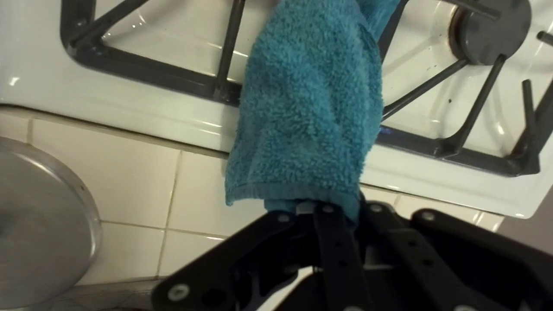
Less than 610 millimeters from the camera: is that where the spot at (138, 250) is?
yes
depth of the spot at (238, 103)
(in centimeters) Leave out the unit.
27.4
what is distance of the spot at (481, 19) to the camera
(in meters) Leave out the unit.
0.280
